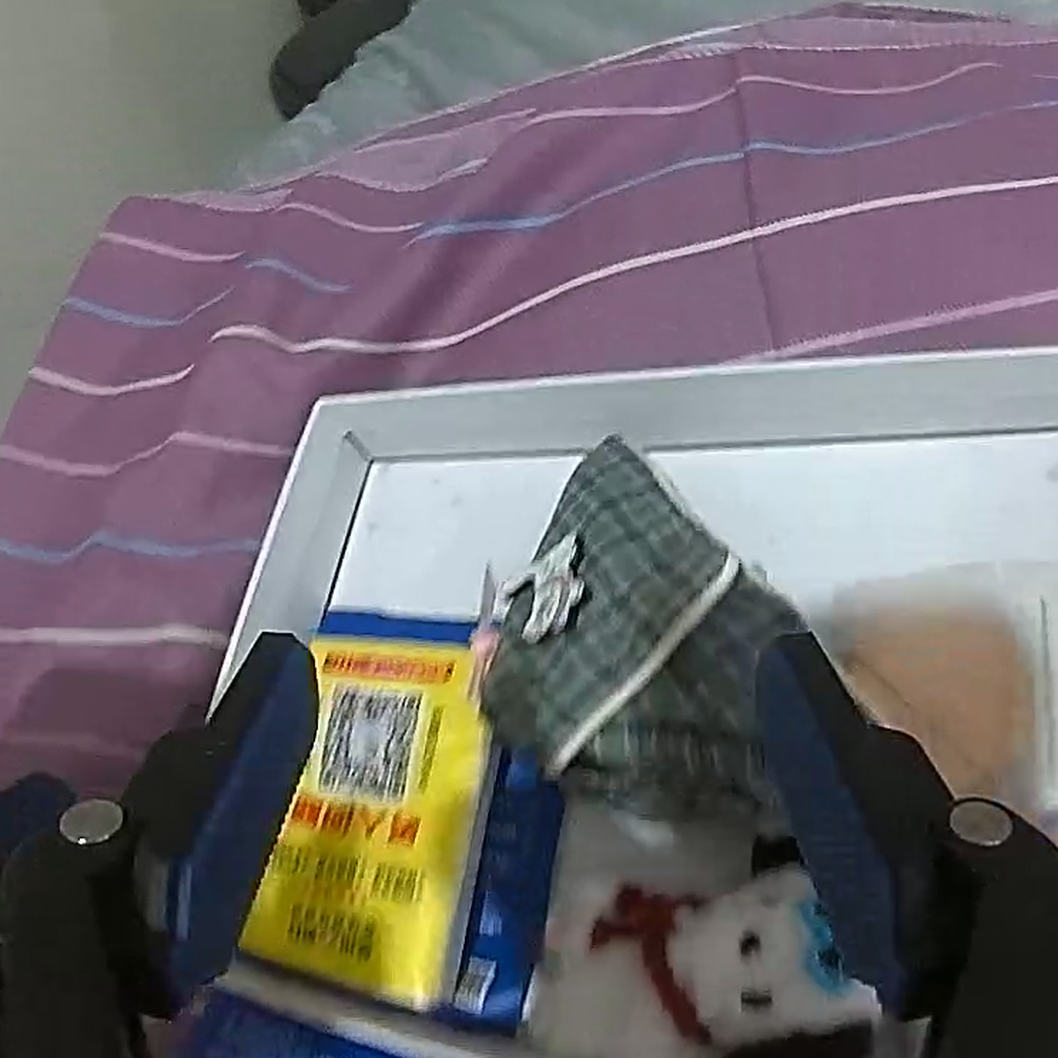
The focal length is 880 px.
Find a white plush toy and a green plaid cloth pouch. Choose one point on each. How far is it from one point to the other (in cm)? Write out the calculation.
White plush toy: pixel (713, 963), depth ≈ 15.8 cm
Green plaid cloth pouch: pixel (635, 649), depth ≈ 19.6 cm
Difference in the image plane ≈ 6.5 cm
Depth difference = 19.6 - 15.8 = 3.8 cm
Total distance = sqrt(difference in the image plane^2 + depth difference^2) = sqrt(6.5^2 + 3.8^2) = 7.5 cm
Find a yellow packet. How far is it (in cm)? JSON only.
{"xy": [378, 820], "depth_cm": 21.6}
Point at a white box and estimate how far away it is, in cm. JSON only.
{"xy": [742, 399], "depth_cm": 25.5}
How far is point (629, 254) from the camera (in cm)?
30.3
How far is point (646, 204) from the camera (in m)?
0.310
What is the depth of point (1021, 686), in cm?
19.6
